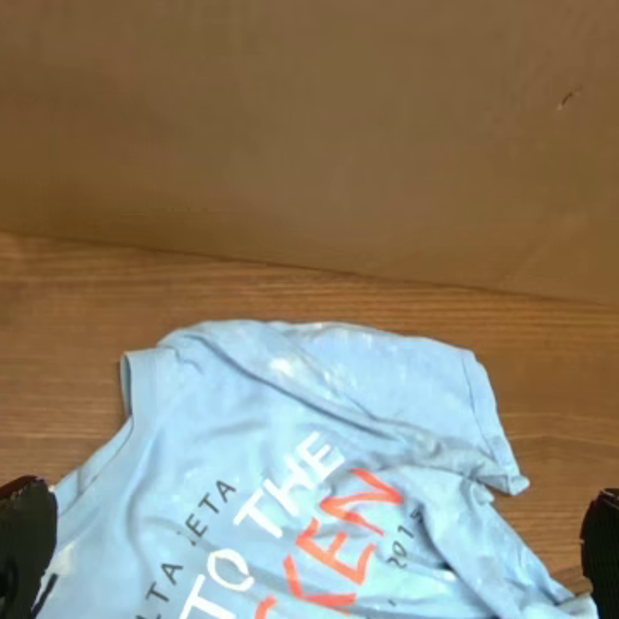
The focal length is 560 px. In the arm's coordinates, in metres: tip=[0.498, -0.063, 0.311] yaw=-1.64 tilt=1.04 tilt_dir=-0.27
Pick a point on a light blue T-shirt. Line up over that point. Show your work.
Light blue T-shirt: pixel (281, 497)
Spot straight below the gripper: (157, 612)
Gap right in the image ≈ 0.076 m
Gap up in the image ≈ 0.076 m
Image right, in the arm's axes = (cos(yaw), sin(yaw)) = (cos(-1.64), sin(-1.64)) = (-0.069, -0.998)
Image up, in the arm's axes = (-sin(yaw), cos(yaw)) = (0.998, -0.069)
Move = gap right × image right + gap up × image up = 0.076 × (-0.069, -0.998) + 0.076 × (0.998, -0.069) = (0.071, -0.081) m
New position = tip + move = (0.498, -0.063) + (0.071, -0.081) = (0.569, -0.144) m
Length of the move = √(0.071² + (-0.081)²) = 0.108 m
Lined up before the move (within 0.02 m)? 0.108 ≥ 0.02, so no
